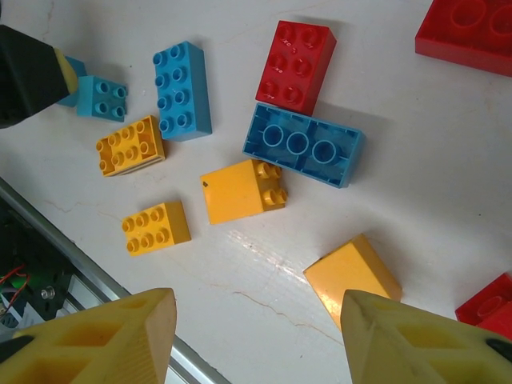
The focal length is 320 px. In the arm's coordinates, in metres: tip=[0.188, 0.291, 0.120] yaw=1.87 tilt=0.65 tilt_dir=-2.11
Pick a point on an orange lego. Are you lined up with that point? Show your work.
Orange lego: pixel (352, 276)
Spot straight below the gripper: (324, 257)
Gap right in the image: about 0.014 m
Gap up in the image: about -0.009 m
Image right, in the arm's axes = (cos(yaw), sin(yaw)) = (cos(1.87), sin(1.87)) = (-0.295, 0.956)
Image up, in the arm's axes = (-sin(yaw), cos(yaw)) = (-0.956, -0.295)
Move = gap right * image right + gap up * image up = 0.014 * (-0.295, 0.956) + (-0.009) * (-0.956, -0.295) = (0.004, 0.016) m
New position = tip + move = (0.188, 0.291) + (0.004, 0.016) = (0.192, 0.307) m
Distance to move = sqrt(0.004^2 + 0.016^2) = 0.016 m
Lined up (within 0.02 m)? 0.016 < 0.02, so yes
